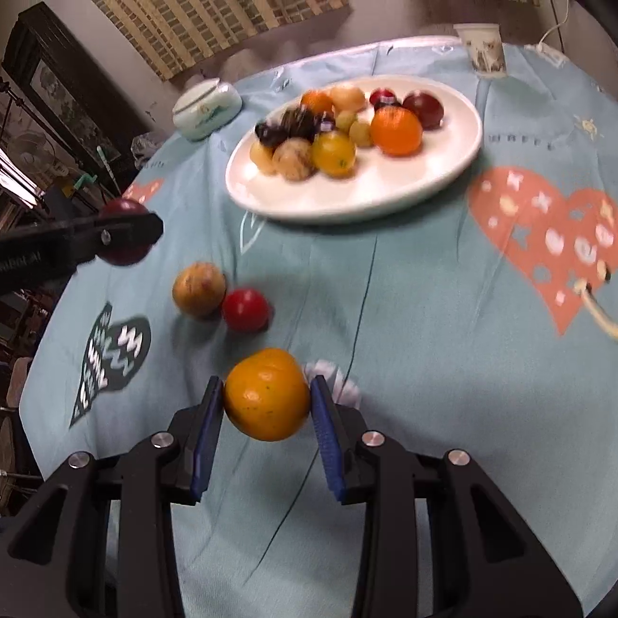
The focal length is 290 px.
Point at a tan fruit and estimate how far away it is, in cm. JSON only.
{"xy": [198, 289], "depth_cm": 21.4}
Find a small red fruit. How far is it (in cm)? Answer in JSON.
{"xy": [246, 309], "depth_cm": 19.2}
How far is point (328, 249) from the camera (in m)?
0.201
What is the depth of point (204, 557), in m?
0.134
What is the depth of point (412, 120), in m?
0.179
